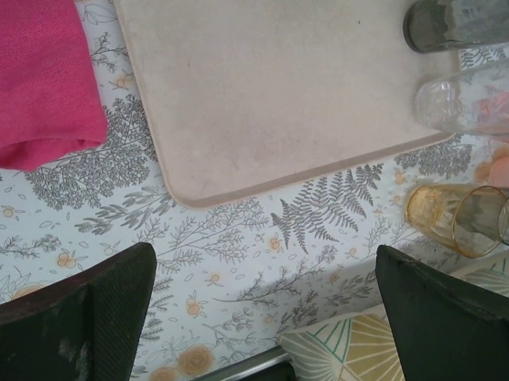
L/R offset to the patterned pillow at (x=344, y=356) from the tips (centimeters)? Answer: Estimate: 8.3 cm right.
Is the target, the pink cloth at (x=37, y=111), left or right of where the fingers are? Answer: Hmm, left.
How far must the fingertips go to be at the pale pink-beige rectangular tray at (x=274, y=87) (centimeters)? Answer: roughly 27.4 cm
